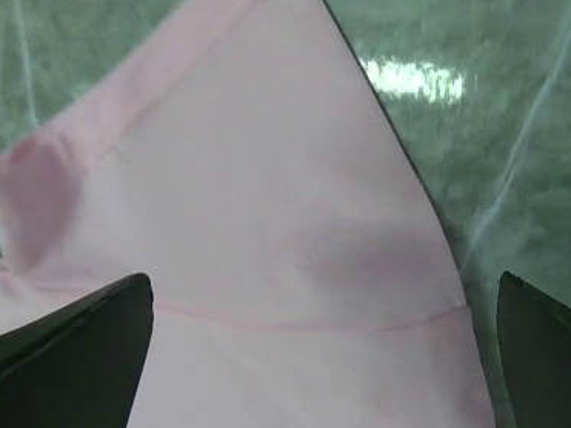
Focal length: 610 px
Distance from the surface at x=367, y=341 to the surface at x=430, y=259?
About 37 mm.
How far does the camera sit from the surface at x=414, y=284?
About 186 mm.
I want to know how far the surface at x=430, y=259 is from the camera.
About 182 mm.
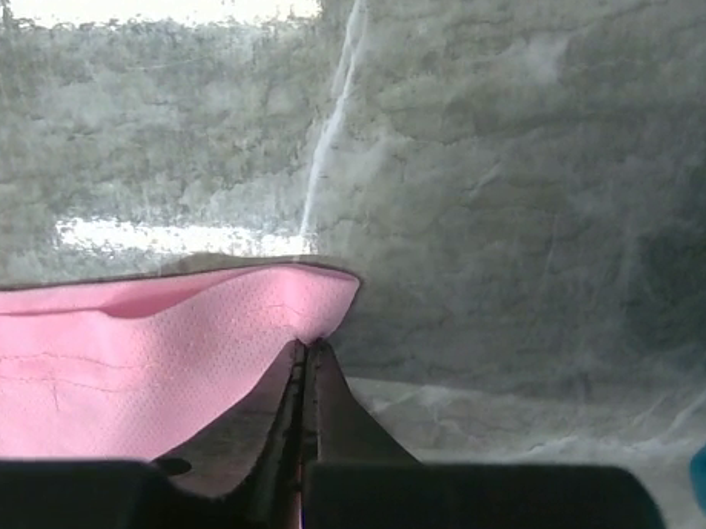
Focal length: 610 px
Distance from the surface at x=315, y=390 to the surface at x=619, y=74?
About 80 mm.
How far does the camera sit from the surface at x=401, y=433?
About 156 mm.
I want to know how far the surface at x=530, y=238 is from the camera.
About 128 mm.
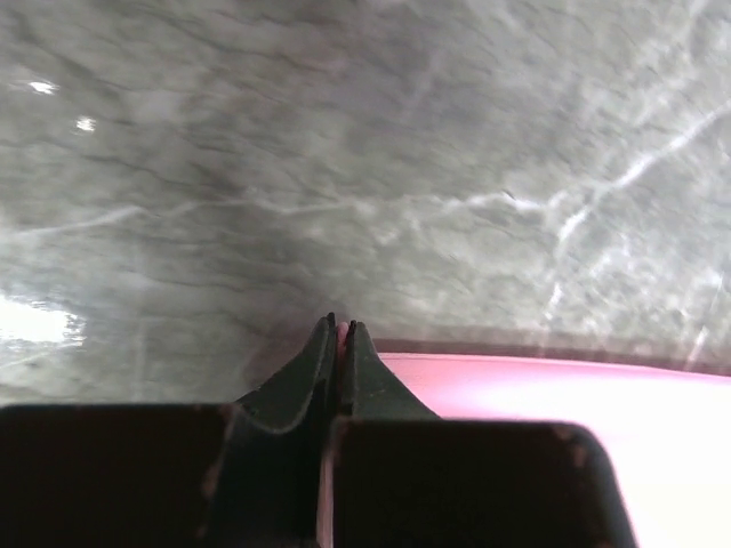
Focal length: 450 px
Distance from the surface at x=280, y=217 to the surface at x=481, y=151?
About 81 mm.
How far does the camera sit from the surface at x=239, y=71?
About 130 mm.
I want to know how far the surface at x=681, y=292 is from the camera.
About 245 mm.
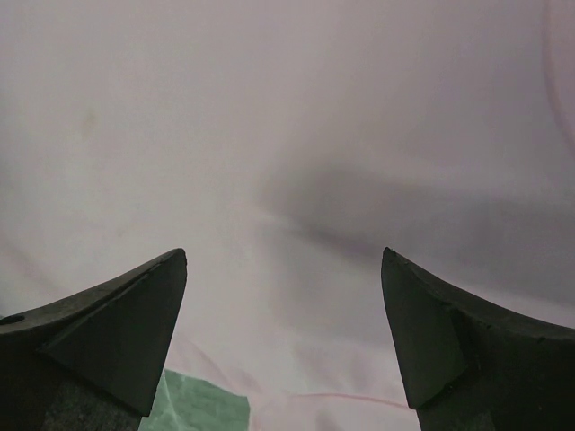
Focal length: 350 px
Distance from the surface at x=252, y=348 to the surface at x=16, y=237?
About 204 mm.
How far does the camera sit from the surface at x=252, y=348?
About 229 mm.
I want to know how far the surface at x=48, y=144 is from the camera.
About 220 mm.
